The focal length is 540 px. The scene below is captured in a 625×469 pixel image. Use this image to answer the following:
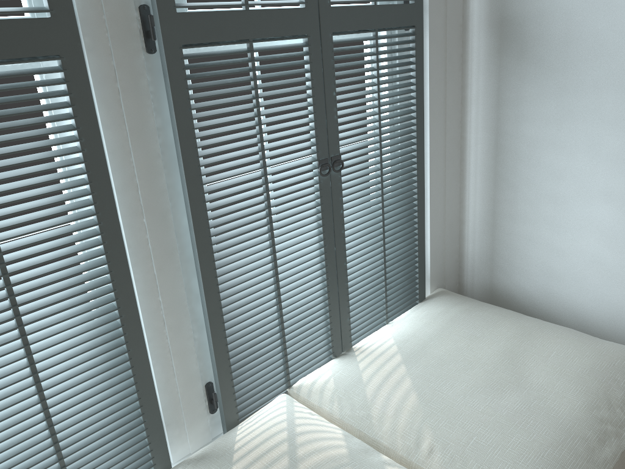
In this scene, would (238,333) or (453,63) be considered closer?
(238,333)

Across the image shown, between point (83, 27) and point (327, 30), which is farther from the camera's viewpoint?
point (327, 30)

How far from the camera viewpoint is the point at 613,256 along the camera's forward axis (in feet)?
5.36

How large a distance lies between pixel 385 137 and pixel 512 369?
0.73m

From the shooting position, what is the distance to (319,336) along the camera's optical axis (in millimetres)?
1541

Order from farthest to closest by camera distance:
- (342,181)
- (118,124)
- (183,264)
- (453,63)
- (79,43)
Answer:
(453,63), (342,181), (183,264), (118,124), (79,43)

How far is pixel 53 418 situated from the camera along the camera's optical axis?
1.05m

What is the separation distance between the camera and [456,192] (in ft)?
6.37

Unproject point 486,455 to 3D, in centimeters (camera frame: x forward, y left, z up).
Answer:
(118, -38, -48)

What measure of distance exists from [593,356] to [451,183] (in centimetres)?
73

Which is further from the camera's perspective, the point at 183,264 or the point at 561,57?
the point at 561,57

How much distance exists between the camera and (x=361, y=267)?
5.31 ft

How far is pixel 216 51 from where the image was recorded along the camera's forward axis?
115cm

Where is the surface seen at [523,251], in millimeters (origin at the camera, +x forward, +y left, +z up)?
(1843, -720, -57)

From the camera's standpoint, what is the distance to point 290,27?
4.12 feet

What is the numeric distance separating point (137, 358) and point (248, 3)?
2.60 ft

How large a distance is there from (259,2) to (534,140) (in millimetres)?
986

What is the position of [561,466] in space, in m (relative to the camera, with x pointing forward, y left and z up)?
(1.13, -0.52, -0.48)

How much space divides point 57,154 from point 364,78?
0.83 meters

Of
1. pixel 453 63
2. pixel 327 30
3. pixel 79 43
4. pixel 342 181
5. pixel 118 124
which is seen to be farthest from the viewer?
pixel 453 63

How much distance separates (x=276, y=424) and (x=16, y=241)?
0.72 meters

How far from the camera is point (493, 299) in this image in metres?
1.99

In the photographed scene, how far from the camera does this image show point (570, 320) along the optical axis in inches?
70.7
